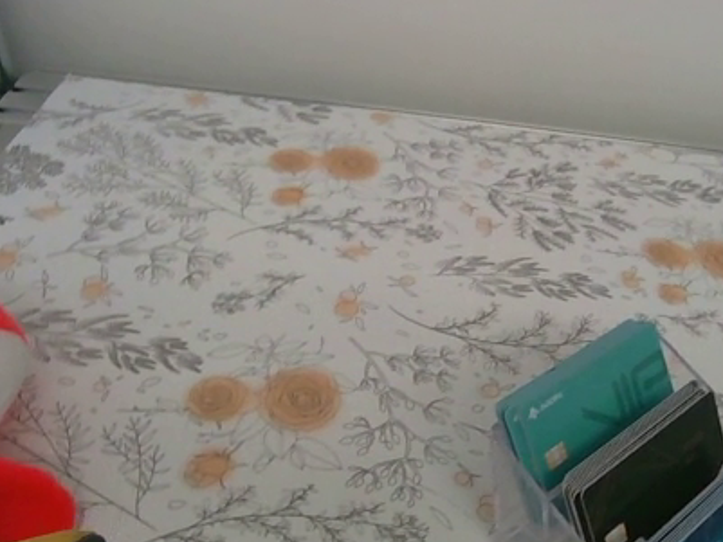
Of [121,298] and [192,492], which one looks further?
[121,298]

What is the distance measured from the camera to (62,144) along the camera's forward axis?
505 mm

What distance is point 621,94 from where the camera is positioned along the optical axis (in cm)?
58.5

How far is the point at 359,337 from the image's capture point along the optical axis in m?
0.390

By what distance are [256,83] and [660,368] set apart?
1.445 ft

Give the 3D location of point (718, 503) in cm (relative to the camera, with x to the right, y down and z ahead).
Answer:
(14.2, 9.3, 26.5)

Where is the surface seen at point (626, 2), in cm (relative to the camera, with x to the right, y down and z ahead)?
(20.4, -20.7, 53.4)

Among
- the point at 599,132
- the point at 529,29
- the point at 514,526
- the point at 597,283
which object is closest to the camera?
the point at 514,526

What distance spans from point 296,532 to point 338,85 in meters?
0.410

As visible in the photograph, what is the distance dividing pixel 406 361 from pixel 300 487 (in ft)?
0.298

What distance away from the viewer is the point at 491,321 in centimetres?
40.2

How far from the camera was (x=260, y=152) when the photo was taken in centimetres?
50.9

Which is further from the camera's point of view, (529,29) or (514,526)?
(529,29)

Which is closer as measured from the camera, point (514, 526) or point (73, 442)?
point (514, 526)

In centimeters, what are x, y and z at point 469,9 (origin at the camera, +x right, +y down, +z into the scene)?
(8.6, -20.5, 55.7)

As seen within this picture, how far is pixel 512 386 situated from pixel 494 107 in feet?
1.035

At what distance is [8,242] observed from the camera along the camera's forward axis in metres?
0.435

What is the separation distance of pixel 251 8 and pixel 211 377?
0.340 m

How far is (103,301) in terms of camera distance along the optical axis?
15.86 inches

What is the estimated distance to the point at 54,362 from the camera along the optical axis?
1.220 ft

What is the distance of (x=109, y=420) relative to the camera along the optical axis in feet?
1.143

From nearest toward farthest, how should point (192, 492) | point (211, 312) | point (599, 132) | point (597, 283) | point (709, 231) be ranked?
point (192, 492) < point (211, 312) < point (597, 283) < point (709, 231) < point (599, 132)

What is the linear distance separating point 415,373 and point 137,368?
14.1cm
